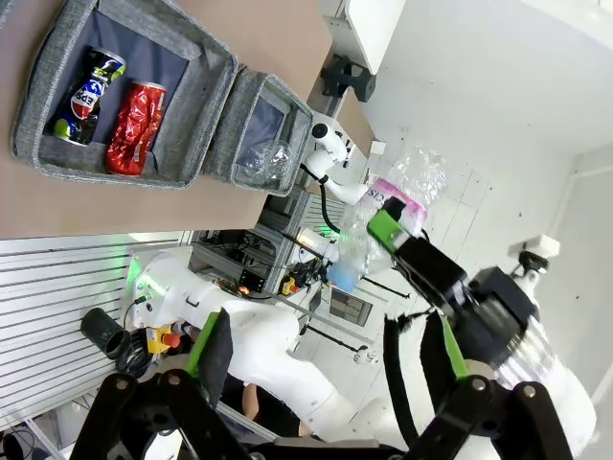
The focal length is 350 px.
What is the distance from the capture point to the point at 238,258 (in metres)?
2.533

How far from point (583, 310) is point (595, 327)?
0.218 meters

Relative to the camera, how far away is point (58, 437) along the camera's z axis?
2.028 ft

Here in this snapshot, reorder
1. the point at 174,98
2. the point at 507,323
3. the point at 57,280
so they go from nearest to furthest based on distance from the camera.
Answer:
the point at 507,323
the point at 174,98
the point at 57,280

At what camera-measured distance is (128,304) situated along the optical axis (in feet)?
2.578

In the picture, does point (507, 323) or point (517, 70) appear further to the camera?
point (517, 70)

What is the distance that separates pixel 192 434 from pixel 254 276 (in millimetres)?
1988

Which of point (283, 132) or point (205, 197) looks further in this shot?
point (283, 132)

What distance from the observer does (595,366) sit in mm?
1633

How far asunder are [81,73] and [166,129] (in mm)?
187

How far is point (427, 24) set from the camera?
7.036ft

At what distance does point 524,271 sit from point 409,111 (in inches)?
136.84

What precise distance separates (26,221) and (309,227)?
1741 mm

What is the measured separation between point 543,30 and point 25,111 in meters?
2.364

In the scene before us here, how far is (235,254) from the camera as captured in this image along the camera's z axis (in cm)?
251.8

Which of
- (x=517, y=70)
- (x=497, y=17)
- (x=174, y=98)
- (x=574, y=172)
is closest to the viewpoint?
(x=174, y=98)

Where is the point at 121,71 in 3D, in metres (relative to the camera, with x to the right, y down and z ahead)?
(-0.219, -0.187, 0.326)

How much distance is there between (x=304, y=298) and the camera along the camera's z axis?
2531 millimetres

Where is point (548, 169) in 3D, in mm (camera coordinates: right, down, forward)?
(2380, -661, 2895)

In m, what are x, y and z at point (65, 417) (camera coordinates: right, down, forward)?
(-0.642, 0.476, 0.651)

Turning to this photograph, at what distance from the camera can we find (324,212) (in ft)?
5.043

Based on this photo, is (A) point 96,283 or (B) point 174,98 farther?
(A) point 96,283

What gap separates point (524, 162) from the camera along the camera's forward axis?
9.825 feet
